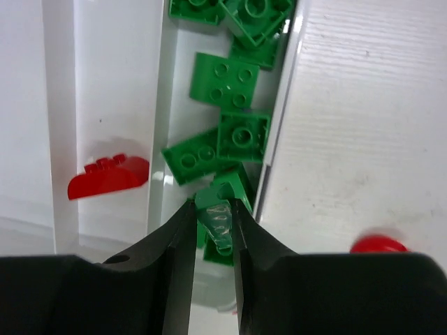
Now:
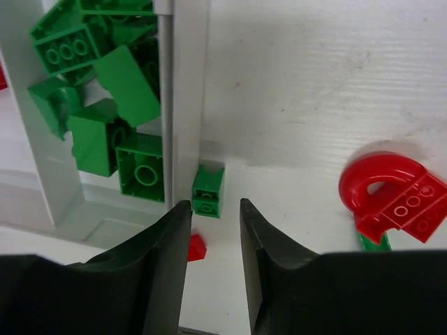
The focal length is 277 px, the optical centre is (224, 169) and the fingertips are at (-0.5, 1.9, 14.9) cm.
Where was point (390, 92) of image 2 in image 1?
[381, 198]
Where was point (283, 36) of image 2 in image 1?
[317, 164]
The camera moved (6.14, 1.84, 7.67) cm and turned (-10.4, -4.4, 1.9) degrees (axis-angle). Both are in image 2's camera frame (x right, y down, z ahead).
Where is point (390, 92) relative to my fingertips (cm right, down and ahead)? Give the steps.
In image 1: (381, 198)
Lens distortion: small
Corrected for the turn = (381, 198) rotated by (10.4, 4.4, -1.9) degrees = (410, 142)
Parallax in y = 142 − 92 = 50 px
Pixels from centre = 142 − 169 = -27 px
Depth = (focal length × move down − pixels from centre × move ahead) / parallax = (277 × 1.84 − (-27) × 7.67) / 50 = (509.68 − (-207.09)) / 50 = 716.77 / 50 = 14.3 cm
Right of the camera = (x − centre x) × depth / focal length = (390 − 224) × 14.3 / 277 = 8.6 cm
Down from the camera = (y − centre y) × depth / focal length = (92 − 169) × 14.3 / 277 = -4.0 cm
From the fingertips = (right, down, depth) − fingertips = (8.6, -4.0, 14.3) − (-0.5, 1.9, 14.9) = (9.1, -5.9, -0.6) cm
Between the fingers? no
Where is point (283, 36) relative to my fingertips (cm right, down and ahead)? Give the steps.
In image 1: (317, 164)
Lens distortion: small
Corrected for the turn = (317, 164) rotated by (10.4, 4.4, -1.9) degrees = (343, 108)
Parallax in y = 108 − 36 = 72 px
Pixels from centre = 108 − 169 = -61 px
Depth = (focal length × move down − pixels from centre × move ahead) / parallax = (277 × 1.84 − (-61) × 7.67) / 72 = (509.68 − (-467.87)) / 72 = 977.55 / 72 = 13.6 cm
Right of the camera = (x − centre x) × depth / focal length = (283 − 224) × 13.6 / 277 = 2.9 cm
Down from the camera = (y − centre y) × depth / focal length = (36 − 169) × 13.6 / 277 = -6.5 cm
From the fingertips = (right, down, depth) − fingertips = (2.9, -6.5, 13.6) − (-0.5, 1.9, 14.9) = (3.4, -8.4, -1.3) cm
Between the fingers? no
